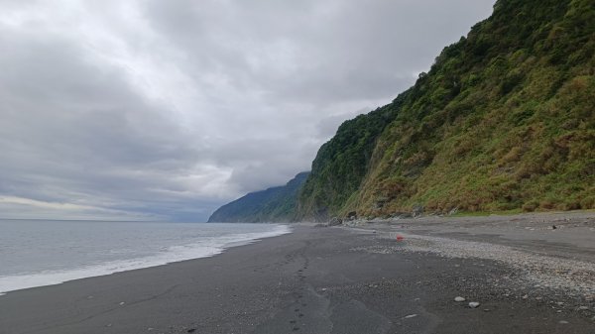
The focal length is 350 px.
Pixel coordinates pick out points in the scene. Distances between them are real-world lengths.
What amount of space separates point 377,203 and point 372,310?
49.7 m

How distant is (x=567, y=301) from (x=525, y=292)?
0.81 metres

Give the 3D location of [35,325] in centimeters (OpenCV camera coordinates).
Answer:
(-494, 299, 659)

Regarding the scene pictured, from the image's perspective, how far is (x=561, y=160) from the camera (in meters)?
26.0

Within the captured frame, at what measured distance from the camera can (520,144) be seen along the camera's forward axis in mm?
31938

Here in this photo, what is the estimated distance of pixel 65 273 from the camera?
1383 centimetres

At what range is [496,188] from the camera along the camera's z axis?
94.3ft

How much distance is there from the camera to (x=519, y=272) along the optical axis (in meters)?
7.75

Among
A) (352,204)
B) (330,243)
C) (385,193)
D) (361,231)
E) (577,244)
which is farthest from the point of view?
(352,204)

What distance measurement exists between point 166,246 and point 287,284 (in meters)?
22.3

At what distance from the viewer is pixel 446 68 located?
62.3 metres

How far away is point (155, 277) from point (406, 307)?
8.88 meters

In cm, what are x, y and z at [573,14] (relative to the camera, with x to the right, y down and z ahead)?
(3198, -1769, 4050)

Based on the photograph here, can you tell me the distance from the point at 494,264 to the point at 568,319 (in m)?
4.86

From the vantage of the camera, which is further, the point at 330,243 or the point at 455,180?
the point at 455,180

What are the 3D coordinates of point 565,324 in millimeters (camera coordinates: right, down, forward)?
(3308, 1944, 4312)

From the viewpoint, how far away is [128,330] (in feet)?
19.2

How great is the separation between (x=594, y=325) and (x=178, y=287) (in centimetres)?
872

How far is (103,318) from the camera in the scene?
22.0 ft

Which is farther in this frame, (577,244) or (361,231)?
(361,231)

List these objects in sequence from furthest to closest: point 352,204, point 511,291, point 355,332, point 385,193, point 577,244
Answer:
point 352,204 > point 385,193 > point 577,244 > point 511,291 > point 355,332

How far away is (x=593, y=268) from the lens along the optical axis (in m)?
7.56

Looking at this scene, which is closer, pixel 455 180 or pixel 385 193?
pixel 455 180
